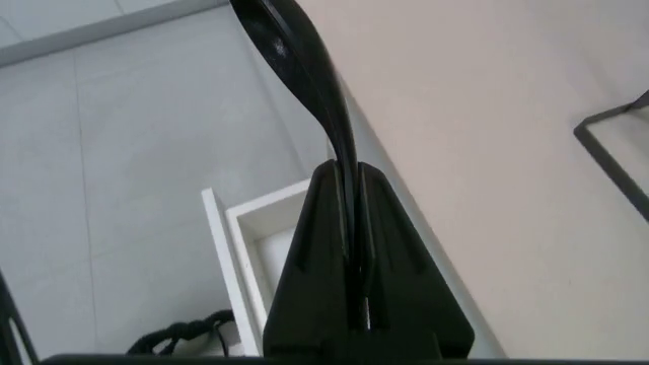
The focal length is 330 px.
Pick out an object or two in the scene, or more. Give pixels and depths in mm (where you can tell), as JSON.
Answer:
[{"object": "spoon", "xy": [293, 60]}, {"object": "pale bench", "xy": [488, 122], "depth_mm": 291}, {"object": "white drawer", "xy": [238, 253], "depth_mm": 526}]

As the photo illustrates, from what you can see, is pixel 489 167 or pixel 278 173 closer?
pixel 489 167

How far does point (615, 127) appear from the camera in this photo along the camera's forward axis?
29.1cm

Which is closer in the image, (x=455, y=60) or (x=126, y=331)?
(x=455, y=60)

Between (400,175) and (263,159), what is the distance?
943 mm

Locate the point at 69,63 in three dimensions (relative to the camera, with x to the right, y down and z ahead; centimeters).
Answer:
(-115.7, -53.9, 148.6)

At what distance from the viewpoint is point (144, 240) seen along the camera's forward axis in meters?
1.093

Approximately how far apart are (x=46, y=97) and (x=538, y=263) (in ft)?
6.047

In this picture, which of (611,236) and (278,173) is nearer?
(611,236)

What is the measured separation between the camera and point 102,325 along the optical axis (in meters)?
0.996

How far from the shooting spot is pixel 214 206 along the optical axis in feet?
1.727

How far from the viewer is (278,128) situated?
3.987 feet

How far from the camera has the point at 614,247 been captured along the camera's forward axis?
9.38 inches

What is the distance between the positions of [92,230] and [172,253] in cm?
32.5

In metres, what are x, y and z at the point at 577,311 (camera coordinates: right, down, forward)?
(0.170, 0.087, 0.217)

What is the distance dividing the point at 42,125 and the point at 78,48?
0.429 m

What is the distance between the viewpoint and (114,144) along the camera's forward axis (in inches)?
50.06

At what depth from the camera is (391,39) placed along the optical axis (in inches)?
13.35
